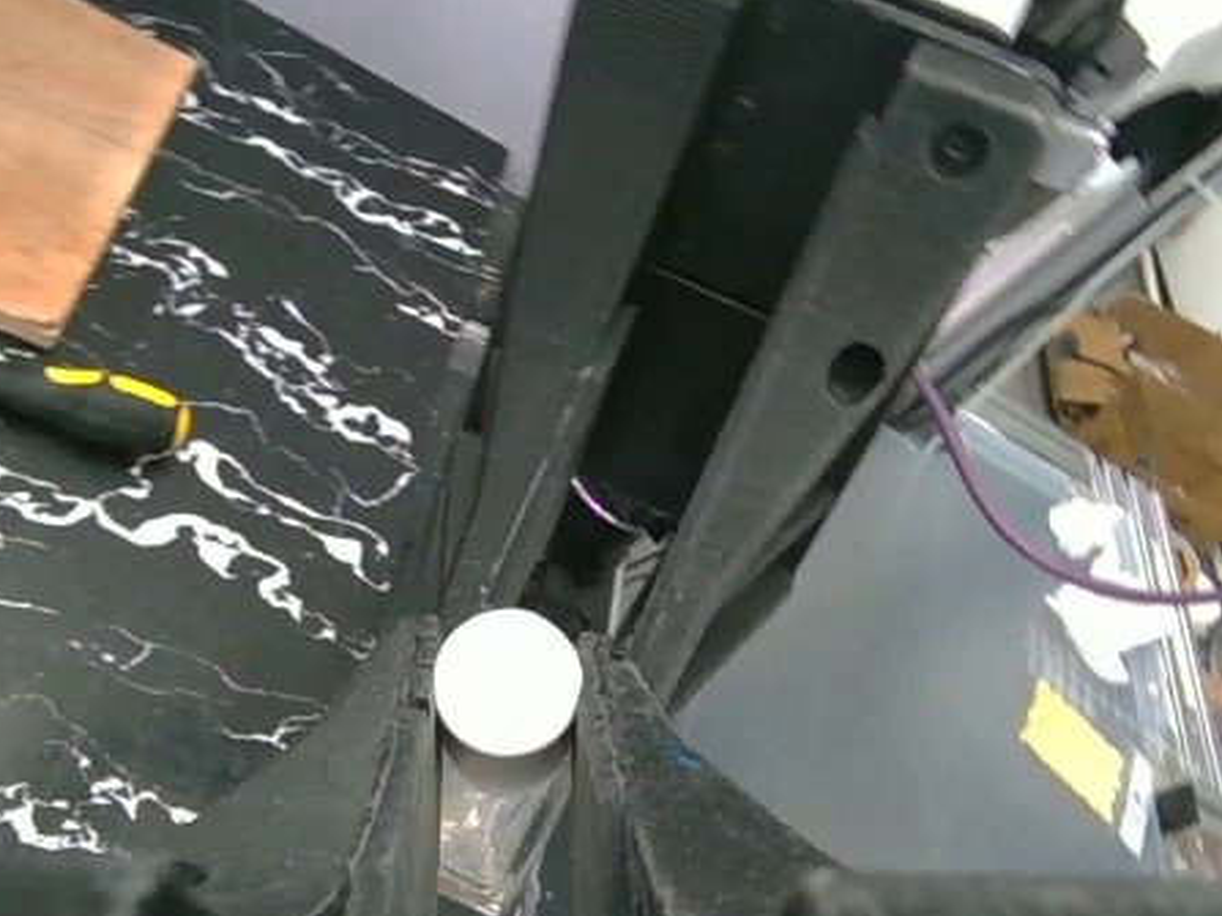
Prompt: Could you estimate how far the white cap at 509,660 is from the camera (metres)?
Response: around 0.122 metres

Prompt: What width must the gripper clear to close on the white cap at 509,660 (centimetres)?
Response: around 1.5 centimetres

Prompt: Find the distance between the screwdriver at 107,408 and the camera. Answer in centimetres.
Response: around 50.2 centimetres

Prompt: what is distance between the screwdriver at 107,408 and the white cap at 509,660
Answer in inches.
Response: around 16.7 inches

